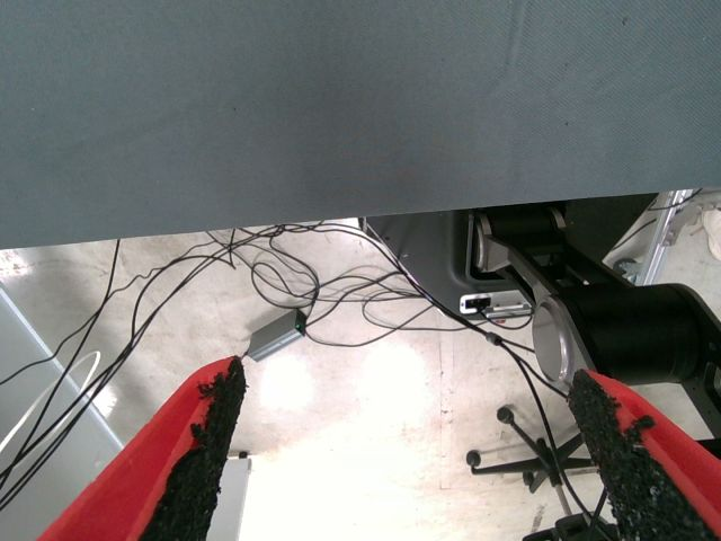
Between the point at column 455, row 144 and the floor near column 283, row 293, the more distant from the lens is the floor near column 283, row 293.
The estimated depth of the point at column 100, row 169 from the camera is 21.5 centimeters.
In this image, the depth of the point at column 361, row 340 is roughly 154.1 centimeters.
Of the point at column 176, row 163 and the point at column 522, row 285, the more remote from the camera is the point at column 522, row 285.
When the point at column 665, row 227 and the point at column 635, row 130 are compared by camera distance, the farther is the point at column 665, row 227.
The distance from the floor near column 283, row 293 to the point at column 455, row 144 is 123.7 centimeters.
